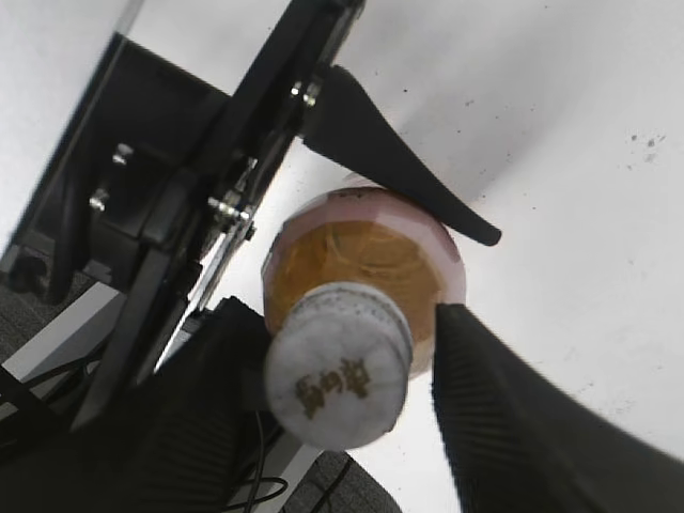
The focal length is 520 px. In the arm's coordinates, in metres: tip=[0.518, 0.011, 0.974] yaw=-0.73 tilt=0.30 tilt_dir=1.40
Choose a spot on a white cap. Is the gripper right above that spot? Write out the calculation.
White cap: at (337, 373)
Spot straight below the gripper: (339, 346)
Error right in the image ≈ 0.003 m
Error up in the image ≈ 0.004 m
Image right, in the arm's axes = (cos(yaw), sin(yaw)) = (cos(-0.73), sin(-0.73)) = (0.745, -0.667)
Image up, in the arm's axes = (-sin(yaw), cos(yaw)) = (0.667, 0.745)
Move = error right · image right + error up · image up = 0.003 · (0.745, -0.667) + 0.004 · (0.667, 0.745) = (0.005, 0.001) m
Goal = tip + move = (0.518, 0.011) + (0.005, 0.001) = (0.523, 0.012) m
Distance to move = √(0.005² + 0.001²) = 0.005 m
Lined up (within 0.02 m)? 0.005 < 0.02, so yes
